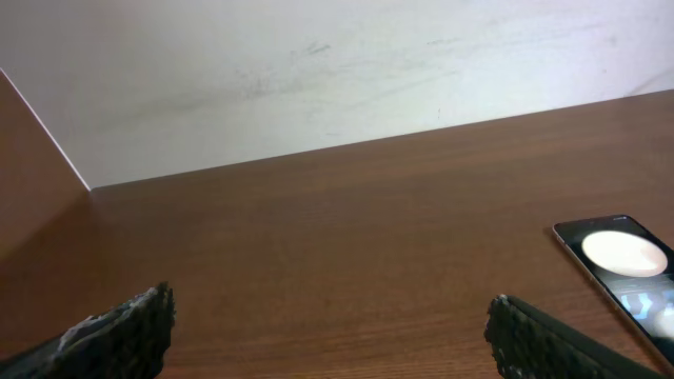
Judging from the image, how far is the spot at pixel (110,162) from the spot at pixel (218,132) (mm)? 234
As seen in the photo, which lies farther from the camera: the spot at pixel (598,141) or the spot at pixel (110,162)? spot at pixel (110,162)
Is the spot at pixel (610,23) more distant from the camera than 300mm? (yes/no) yes
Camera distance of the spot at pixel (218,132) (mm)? 622
